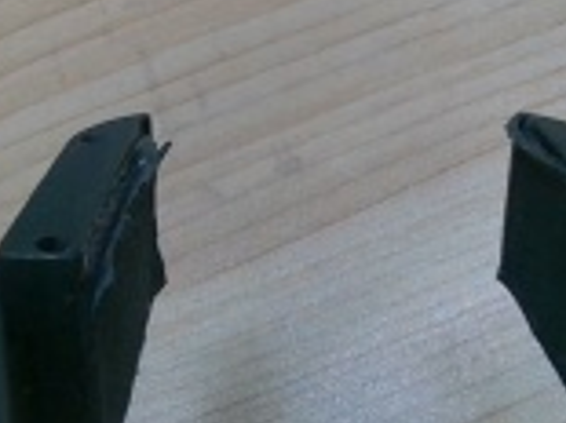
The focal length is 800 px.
Comparing how far the spot at [144, 410] and the spot at [122, 370] are from the camera, the farther is the spot at [144, 410].
Relative to the camera, the spot at [312, 308] sits at a depth of 145 millimeters.
The estimated distance from the spot at [498, 224] to the spot at [312, 308] is 38 millimeters.
The image puts the spot at [494, 187] at a depth of 151 millimeters.
